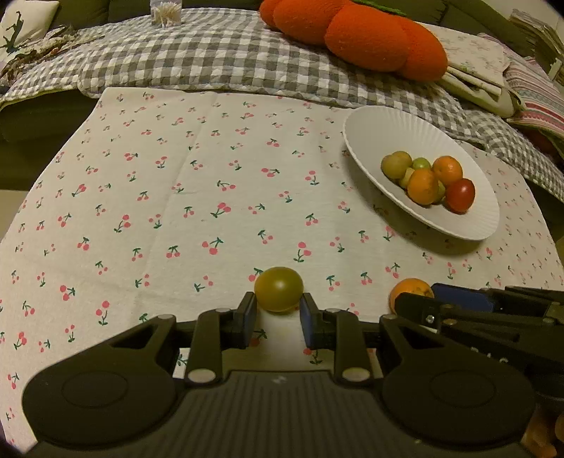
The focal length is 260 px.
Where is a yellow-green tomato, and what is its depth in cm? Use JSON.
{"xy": [279, 288], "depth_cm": 15.2}
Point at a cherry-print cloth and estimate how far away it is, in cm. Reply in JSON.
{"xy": [176, 194], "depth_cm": 22.6}
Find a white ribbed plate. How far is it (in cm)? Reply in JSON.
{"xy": [366, 141], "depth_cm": 27.2}
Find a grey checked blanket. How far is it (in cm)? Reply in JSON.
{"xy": [211, 56], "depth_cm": 31.5}
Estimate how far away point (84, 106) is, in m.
0.326
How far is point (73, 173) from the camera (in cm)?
22.3
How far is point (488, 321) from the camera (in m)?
0.093
